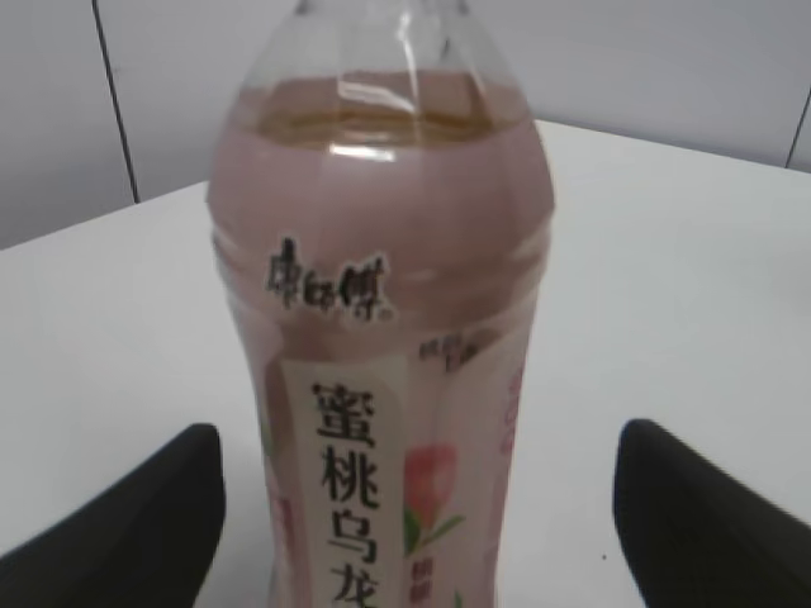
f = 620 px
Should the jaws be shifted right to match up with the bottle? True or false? false
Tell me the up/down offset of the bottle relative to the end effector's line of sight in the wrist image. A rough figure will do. up 39 millimeters
